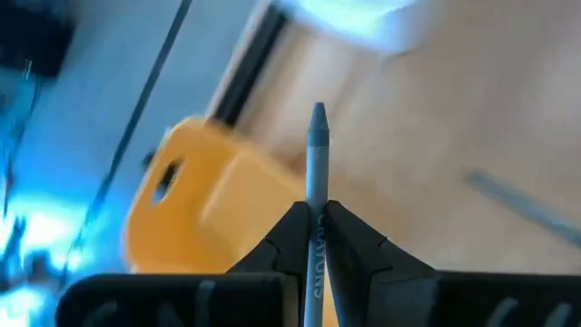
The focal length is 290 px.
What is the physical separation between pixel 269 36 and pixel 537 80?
8.86 inches

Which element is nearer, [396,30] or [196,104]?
[396,30]

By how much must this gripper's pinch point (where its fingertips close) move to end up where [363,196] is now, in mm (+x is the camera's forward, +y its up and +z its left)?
(134, -6, -49)

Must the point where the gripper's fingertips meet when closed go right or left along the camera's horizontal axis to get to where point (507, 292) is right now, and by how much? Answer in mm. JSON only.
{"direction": "right", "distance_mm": 16}

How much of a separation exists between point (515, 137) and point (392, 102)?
8.8 centimetres

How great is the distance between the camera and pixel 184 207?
0.30 m

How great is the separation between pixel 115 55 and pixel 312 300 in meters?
2.14

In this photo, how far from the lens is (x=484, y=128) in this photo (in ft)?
0.69

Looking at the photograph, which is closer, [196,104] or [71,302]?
[71,302]

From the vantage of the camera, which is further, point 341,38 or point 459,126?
point 341,38

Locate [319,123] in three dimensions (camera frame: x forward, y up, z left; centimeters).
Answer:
(9.7, 1.4, -0.9)

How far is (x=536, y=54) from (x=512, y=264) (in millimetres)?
145

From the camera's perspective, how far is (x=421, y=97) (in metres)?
0.23

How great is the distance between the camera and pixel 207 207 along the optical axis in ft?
1.02

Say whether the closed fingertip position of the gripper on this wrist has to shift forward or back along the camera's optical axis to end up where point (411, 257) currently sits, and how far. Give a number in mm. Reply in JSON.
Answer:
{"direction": "back", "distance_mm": 44}

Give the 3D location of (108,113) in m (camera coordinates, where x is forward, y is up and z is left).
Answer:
(1.777, 0.322, 1.120)

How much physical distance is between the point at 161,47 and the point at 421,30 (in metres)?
1.70

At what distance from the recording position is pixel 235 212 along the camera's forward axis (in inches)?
11.59

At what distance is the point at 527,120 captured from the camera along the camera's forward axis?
0.653ft

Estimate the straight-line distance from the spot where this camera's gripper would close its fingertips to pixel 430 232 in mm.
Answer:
148

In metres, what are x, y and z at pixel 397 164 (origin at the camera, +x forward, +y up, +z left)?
(0.234, 0.001, -0.083)

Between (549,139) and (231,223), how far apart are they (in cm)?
26.6

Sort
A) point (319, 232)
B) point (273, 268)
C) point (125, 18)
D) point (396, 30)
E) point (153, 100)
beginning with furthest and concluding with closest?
1. point (125, 18)
2. point (153, 100)
3. point (396, 30)
4. point (319, 232)
5. point (273, 268)

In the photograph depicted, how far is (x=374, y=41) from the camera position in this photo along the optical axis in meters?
0.24

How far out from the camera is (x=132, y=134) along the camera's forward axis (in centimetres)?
163.5

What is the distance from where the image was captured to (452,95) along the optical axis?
0.725 feet

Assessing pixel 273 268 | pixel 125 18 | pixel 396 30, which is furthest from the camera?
pixel 125 18
